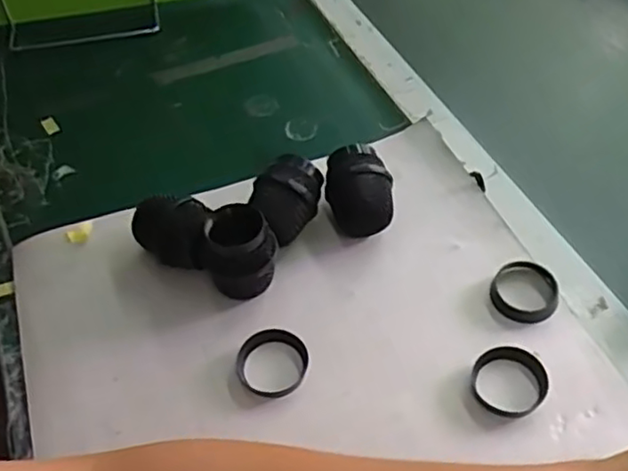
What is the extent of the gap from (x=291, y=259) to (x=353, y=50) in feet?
0.85

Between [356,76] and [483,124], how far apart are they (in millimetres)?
807

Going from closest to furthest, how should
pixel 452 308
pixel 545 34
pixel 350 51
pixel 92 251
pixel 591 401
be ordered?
pixel 591 401
pixel 452 308
pixel 92 251
pixel 350 51
pixel 545 34

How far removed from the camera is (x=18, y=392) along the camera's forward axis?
0.41 m

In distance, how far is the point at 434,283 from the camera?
0.44 metres

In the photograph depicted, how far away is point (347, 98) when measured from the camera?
23.02 inches

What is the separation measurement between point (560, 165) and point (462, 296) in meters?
0.97

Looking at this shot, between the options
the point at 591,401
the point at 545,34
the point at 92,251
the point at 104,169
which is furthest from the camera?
the point at 545,34

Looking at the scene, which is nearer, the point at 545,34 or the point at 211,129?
the point at 211,129

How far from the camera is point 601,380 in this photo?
0.39 meters

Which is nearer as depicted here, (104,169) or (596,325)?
(596,325)

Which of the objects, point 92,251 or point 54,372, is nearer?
point 54,372

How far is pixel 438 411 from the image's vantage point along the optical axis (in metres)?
0.38

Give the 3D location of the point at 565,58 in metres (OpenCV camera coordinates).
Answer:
(0.462, -0.326, 1.190)

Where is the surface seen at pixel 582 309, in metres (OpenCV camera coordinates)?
(0.178, 0.049, 0.429)

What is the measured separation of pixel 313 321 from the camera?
422 millimetres

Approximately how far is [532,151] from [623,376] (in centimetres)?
98.2

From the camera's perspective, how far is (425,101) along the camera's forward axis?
57.0 centimetres

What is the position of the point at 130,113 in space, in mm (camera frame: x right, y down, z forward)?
(-169, -112, 594)

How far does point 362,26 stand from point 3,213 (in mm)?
385

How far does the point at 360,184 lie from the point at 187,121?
20.2 centimetres

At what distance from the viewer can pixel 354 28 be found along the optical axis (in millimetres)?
653

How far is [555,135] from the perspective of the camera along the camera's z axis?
1282mm
